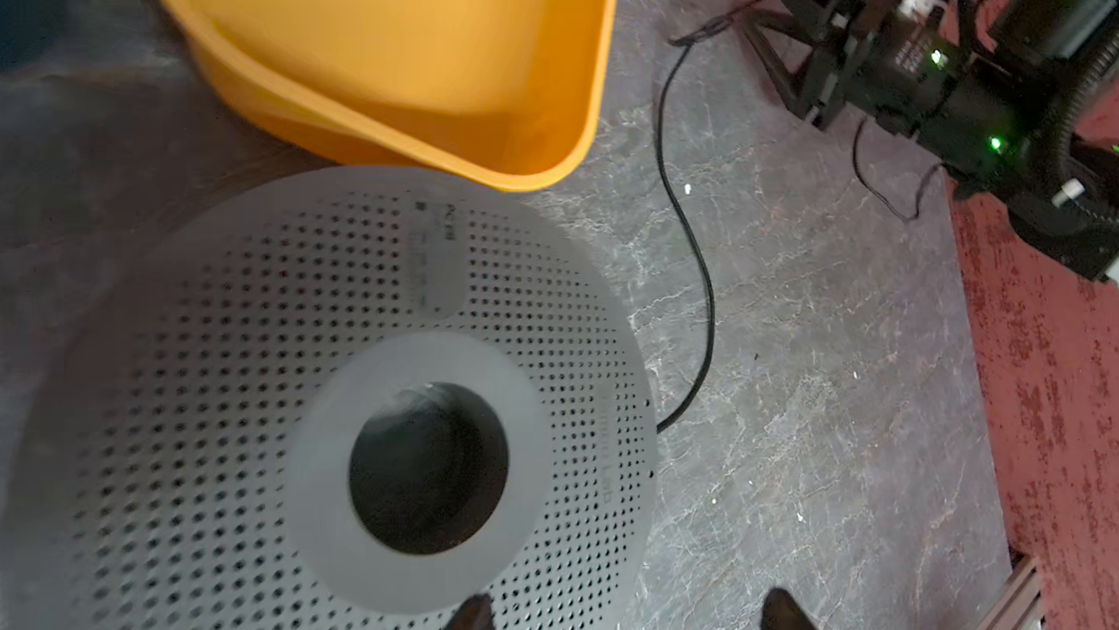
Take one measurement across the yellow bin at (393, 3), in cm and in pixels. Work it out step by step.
Physical span ≈ 16.6 cm
Edges: (182, 27), (612, 27)
Span in the image = 612 - 182 = 430 px
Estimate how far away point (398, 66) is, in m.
0.254
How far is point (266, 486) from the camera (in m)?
0.152
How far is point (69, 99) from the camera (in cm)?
18.5
